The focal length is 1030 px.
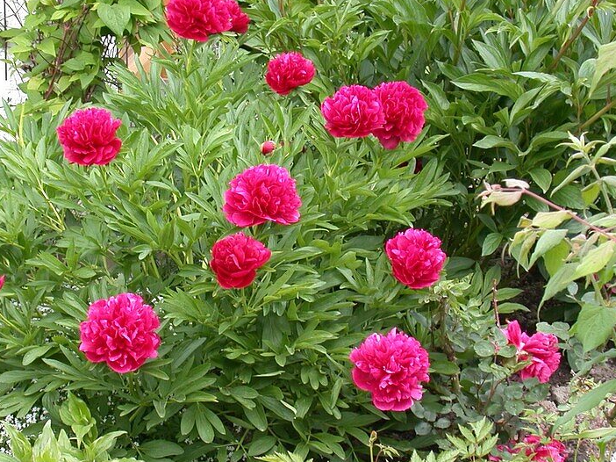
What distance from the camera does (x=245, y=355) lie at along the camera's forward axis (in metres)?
2.72

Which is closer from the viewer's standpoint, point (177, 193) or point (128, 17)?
point (177, 193)

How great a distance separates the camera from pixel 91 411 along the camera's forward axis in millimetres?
2846

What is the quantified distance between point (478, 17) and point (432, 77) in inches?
11.9

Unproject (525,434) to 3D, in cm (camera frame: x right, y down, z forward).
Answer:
(63, 59, 301)

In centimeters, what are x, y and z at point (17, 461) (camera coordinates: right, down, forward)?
(-63, 50, 218)

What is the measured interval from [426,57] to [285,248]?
1.24m

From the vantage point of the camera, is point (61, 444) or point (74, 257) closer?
point (61, 444)

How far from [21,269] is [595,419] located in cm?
173

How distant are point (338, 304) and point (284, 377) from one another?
0.25 m

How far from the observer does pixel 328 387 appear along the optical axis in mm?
2845

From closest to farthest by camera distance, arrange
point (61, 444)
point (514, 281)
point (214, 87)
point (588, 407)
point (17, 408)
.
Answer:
point (588, 407) → point (61, 444) → point (17, 408) → point (214, 87) → point (514, 281)

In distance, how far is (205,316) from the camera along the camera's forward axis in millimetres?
2708

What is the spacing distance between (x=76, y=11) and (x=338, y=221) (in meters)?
1.86

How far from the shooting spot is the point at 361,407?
10.0ft

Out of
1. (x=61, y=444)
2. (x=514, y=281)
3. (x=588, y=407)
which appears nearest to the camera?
(x=588, y=407)

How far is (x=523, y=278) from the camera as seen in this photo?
4.16 metres

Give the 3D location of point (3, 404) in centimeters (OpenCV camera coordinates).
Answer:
(-82, 47, 273)

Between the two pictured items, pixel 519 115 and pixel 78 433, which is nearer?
pixel 78 433

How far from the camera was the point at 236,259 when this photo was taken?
2480mm

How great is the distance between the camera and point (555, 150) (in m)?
3.53

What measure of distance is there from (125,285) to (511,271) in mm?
1759

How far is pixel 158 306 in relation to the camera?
9.27 ft
